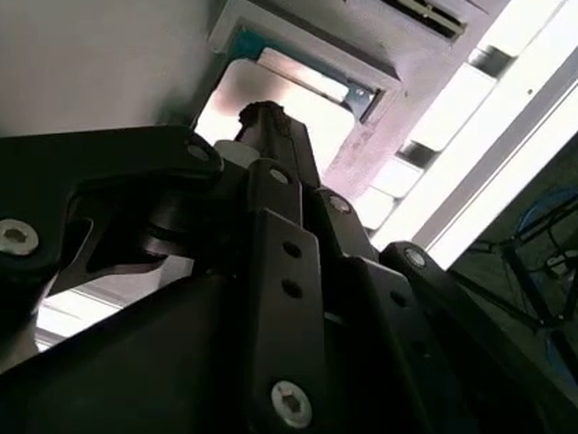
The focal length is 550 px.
estimated depth of the surface at (72, 78) - 169 millimetres
closer: the surface at (409, 76) or the surface at (73, 161) - the surface at (73, 161)
farther object (the surface at (560, 333) | the surface at (221, 165)) - the surface at (560, 333)
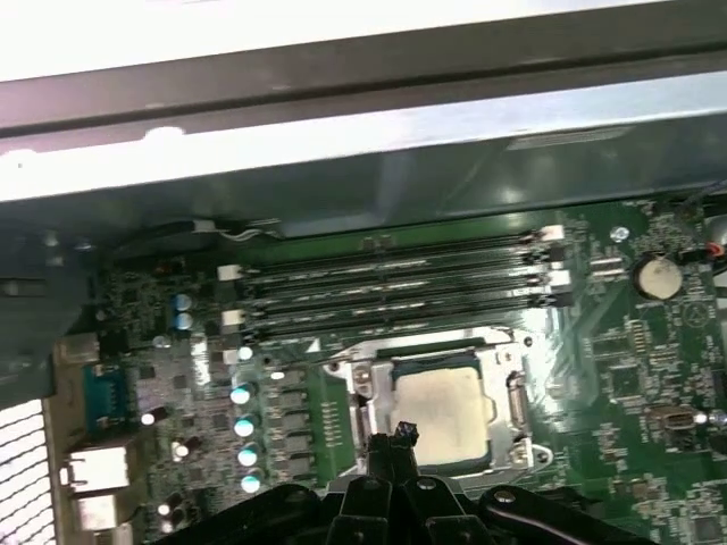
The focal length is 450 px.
estimated depth of the surface at (236, 488) - 218 millimetres
closer: the surface at (201, 419) or the surface at (344, 86) - the surface at (344, 86)
farther object (the surface at (374, 256) | the surface at (422, 492)) - the surface at (374, 256)
